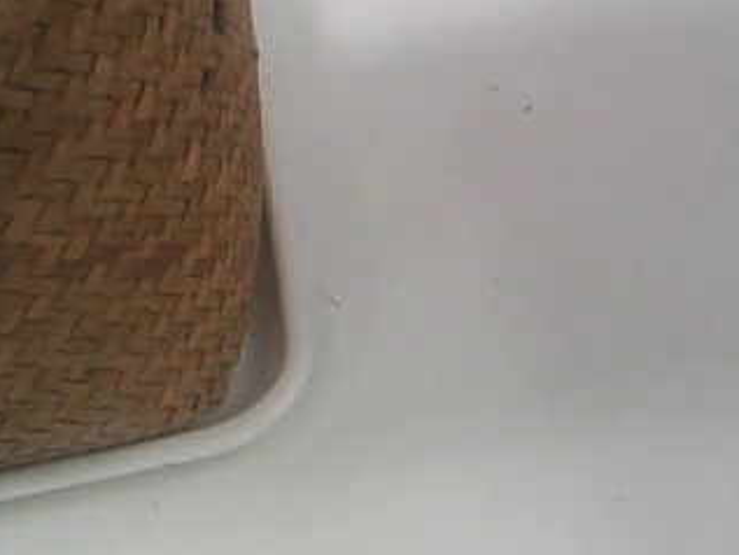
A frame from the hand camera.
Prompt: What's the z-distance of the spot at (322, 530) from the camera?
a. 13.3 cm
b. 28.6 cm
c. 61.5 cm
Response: b.

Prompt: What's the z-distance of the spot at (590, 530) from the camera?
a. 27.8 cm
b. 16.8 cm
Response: a.

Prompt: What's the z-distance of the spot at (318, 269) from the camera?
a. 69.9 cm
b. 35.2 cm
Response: b.

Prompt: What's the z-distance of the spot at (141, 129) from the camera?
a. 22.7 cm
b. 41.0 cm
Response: a.

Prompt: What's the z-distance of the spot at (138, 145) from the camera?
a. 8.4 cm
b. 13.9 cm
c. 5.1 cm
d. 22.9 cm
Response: d.

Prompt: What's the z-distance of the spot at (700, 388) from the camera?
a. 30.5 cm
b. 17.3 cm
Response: a.

